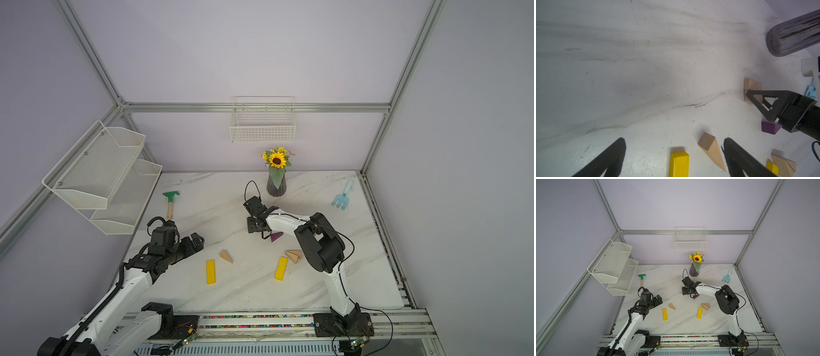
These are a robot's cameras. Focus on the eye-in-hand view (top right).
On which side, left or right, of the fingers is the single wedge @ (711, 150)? Right
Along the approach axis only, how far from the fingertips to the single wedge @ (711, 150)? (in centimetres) 4.6 centimetres
